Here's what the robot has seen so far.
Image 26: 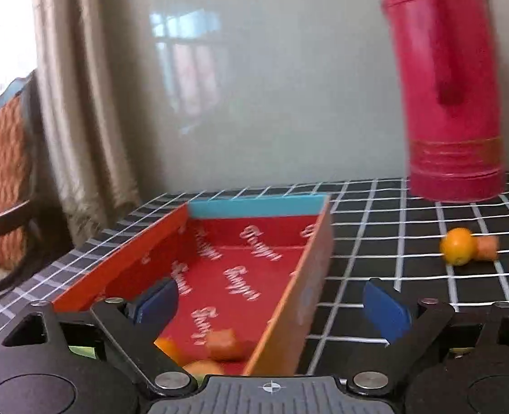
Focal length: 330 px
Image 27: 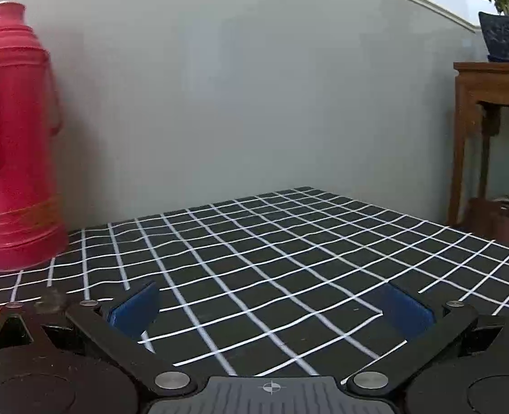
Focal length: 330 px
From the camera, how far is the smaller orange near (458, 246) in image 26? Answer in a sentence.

The smaller orange near (458, 246) in image 26 is at a depth of 247 mm.

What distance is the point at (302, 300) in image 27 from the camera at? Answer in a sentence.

The point at (302, 300) in image 27 appears at a camera distance of 310 mm.

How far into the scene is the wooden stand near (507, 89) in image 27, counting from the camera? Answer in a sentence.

The distance between the lens and the wooden stand near (507, 89) in image 27 is 700 mm.

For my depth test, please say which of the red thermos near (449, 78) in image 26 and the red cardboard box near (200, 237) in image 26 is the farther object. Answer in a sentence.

Given the red thermos near (449, 78) in image 26 and the red cardboard box near (200, 237) in image 26, the farther one from the lens is the red cardboard box.

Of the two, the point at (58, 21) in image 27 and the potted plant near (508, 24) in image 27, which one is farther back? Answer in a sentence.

Of the point at (58, 21) in image 27 and the potted plant near (508, 24) in image 27, the one with the larger depth is the potted plant near (508, 24) in image 27.

